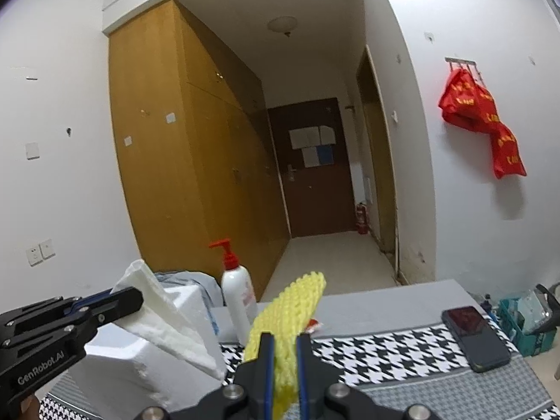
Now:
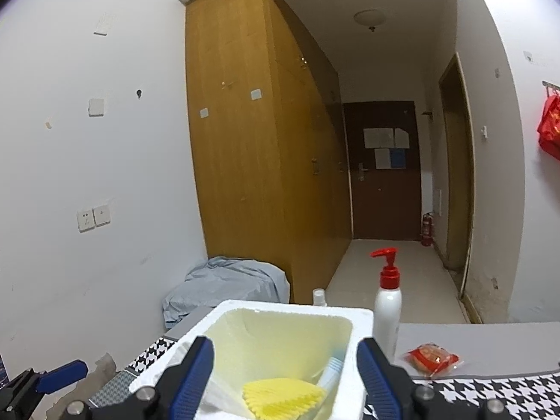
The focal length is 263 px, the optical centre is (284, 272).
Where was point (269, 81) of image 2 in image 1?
[181, 105]
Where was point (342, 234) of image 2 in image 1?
[277, 235]
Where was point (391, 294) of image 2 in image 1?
[232, 274]
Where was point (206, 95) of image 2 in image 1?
[128, 124]
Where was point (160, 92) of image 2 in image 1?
[87, 127]
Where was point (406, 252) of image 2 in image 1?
[344, 243]
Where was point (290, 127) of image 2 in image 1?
[205, 143]
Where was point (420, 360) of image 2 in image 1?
hidden
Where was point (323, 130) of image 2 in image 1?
[244, 139]
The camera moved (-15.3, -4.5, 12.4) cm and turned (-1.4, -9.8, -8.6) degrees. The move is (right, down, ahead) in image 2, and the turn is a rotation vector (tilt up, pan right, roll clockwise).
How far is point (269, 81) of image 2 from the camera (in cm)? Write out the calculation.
Match in image 1: (181, 105)
Lens distortion: too large to triangulate
Depth ≈ 113.9 cm
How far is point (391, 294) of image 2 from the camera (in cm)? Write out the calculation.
Match in image 1: (232, 274)
Lens distortion: too large to triangulate
Depth ≈ 32.4 cm
